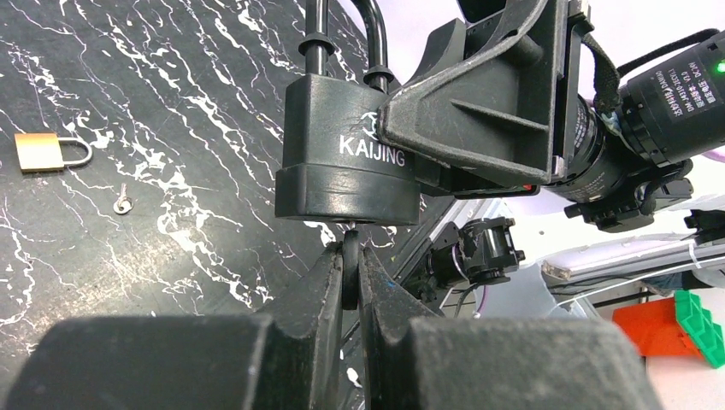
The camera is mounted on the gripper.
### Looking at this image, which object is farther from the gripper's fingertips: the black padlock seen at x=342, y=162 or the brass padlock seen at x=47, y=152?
the brass padlock

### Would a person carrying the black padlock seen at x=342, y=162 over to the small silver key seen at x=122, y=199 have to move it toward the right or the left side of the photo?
left

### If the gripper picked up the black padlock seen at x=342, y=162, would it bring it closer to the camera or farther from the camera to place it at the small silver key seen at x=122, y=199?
farther

